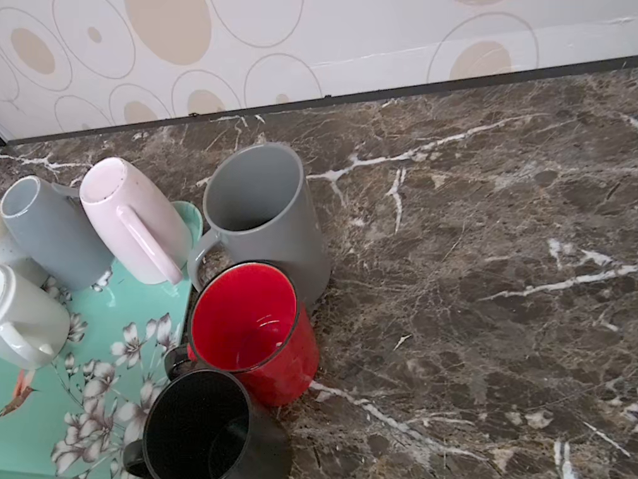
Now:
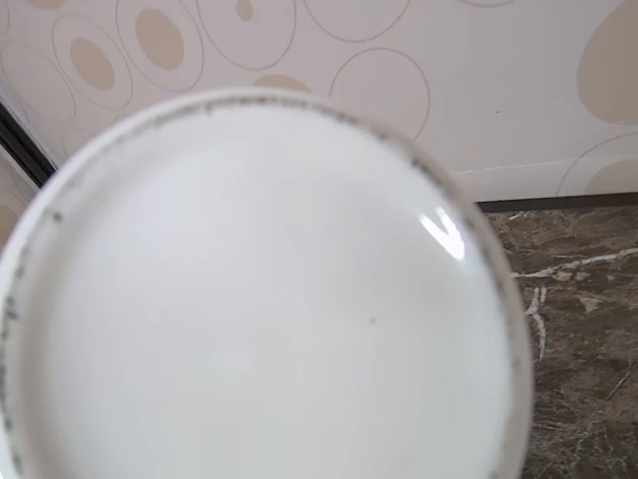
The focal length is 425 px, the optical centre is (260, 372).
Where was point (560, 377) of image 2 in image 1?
[409, 246]
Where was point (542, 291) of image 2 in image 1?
[402, 172]
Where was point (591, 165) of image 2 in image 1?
[452, 49]
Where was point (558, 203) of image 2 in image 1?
[425, 89]
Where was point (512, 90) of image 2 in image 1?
out of view
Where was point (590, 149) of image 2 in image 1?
[450, 32]
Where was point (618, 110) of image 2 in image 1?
out of view
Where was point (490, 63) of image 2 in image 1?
out of view
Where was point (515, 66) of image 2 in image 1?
out of view
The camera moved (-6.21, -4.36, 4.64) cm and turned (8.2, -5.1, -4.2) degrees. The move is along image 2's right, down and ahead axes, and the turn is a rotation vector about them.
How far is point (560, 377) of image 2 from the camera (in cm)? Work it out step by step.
Match in image 1: (409, 246)
Lens distortion: small, but non-square pixels can throw off triangulation
Depth ≈ 33.4 cm
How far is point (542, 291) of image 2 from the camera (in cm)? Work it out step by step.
Match in image 1: (402, 172)
Lens distortion: small, but non-square pixels can throw off triangulation
Depth ≈ 37.5 cm
